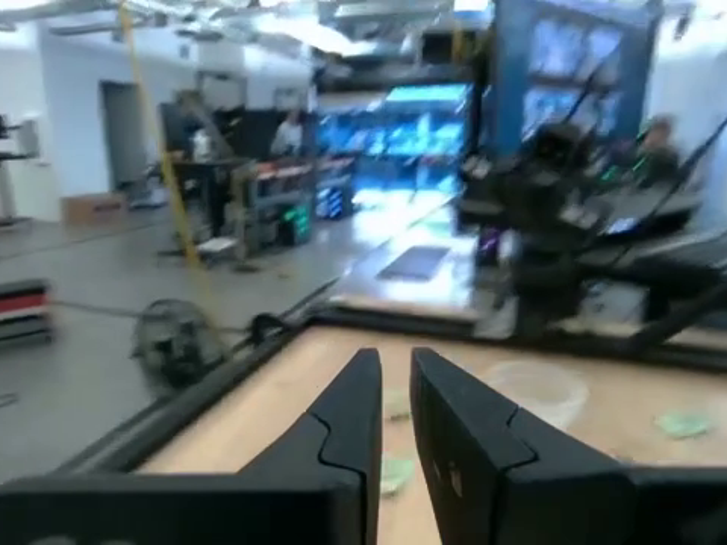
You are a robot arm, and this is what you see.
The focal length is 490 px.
1. How far does the camera sit from point (55, 471)?
1.76 metres.
2. How far does the camera sit from point (573, 259)?
0.72 metres.
3. How far does the camera sit from point (146, 411)?
2.16 metres.
